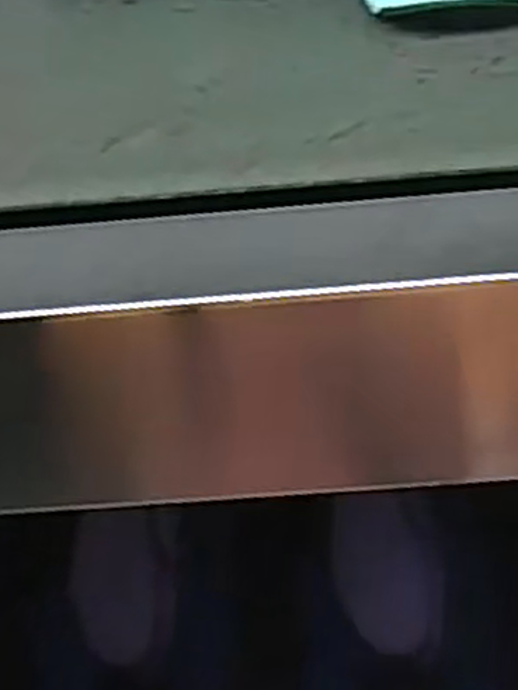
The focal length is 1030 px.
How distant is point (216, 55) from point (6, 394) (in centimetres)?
36.8

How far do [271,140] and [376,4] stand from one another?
0.273 ft

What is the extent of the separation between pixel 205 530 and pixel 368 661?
0.488ft

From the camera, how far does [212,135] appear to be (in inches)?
14.23

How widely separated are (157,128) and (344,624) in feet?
1.524

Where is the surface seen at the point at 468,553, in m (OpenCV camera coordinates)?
(0.148, 0.147, 0.719)

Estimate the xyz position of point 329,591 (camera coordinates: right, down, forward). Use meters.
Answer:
(0.051, 0.175, 0.738)

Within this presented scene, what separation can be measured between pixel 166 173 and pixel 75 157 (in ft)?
0.109

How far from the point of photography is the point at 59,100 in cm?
38.7

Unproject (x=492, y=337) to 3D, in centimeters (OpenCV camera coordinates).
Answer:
(11.9, -0.4, 51.8)

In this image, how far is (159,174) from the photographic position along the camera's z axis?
1.153 ft

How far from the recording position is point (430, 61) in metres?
0.379

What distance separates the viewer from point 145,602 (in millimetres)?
749

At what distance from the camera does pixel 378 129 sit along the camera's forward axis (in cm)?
35.0

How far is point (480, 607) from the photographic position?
2.317 feet

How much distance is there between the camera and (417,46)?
15.33 inches

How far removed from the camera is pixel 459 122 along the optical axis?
1.130 feet

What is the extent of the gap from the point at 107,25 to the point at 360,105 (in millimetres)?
131
